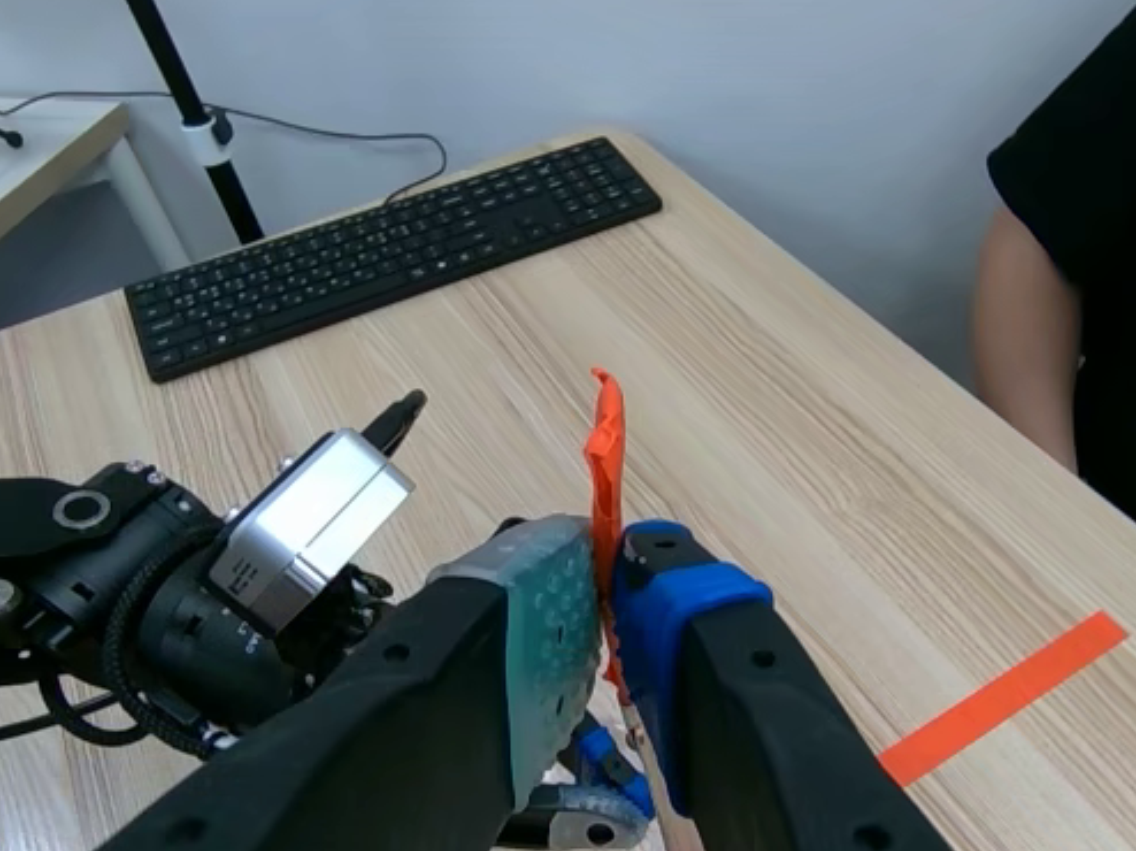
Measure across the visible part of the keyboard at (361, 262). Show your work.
True size ~ 41.6 cm
Endpoints: (135, 338), (635, 171)
Size in pixels = sqrt((635 - 135)**2 + (338 - 171)**2) = 527 px
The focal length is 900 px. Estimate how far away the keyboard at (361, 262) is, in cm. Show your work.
Distance = focal length * true size / size in pixels = 900 * 41.6 / 527 = 71.0 cm
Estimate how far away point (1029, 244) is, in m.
0.699
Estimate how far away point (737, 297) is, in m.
0.683
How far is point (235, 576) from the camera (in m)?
0.222
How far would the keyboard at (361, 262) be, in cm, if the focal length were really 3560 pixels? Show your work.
Distance = focal length * true size / size in pixels = 3560 * 41.6 / 527 = 281.0 cm
